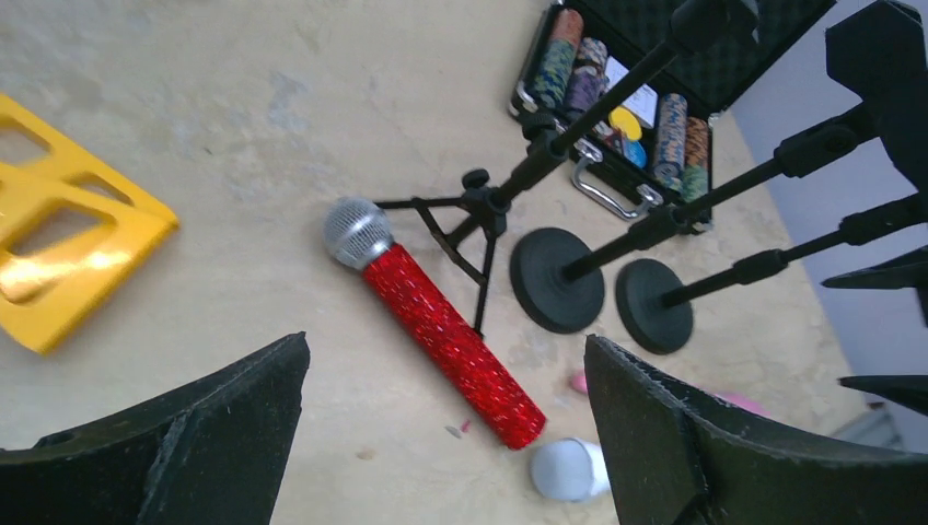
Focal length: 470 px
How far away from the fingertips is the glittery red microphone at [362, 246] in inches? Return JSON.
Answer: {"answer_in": 8.1}
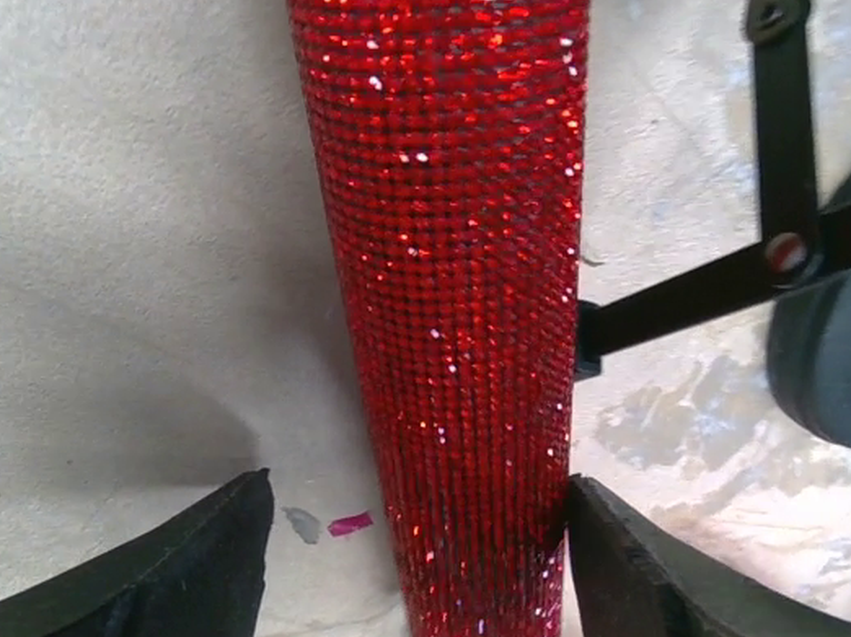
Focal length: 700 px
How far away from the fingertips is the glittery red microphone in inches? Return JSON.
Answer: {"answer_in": 3.6}
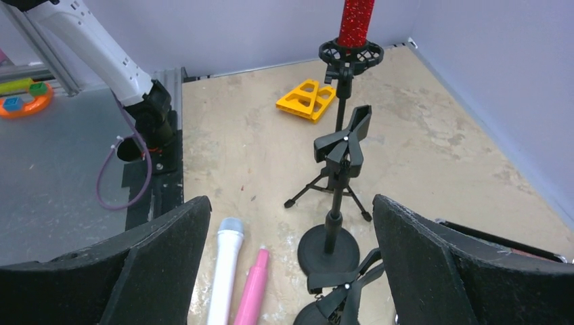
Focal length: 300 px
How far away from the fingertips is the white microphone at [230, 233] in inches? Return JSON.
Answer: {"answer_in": 15.2}
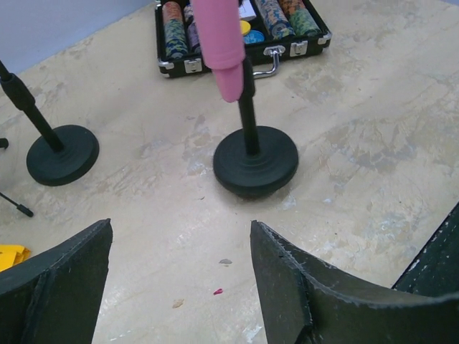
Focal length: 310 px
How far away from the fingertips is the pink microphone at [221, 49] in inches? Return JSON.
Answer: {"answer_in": 5.7}
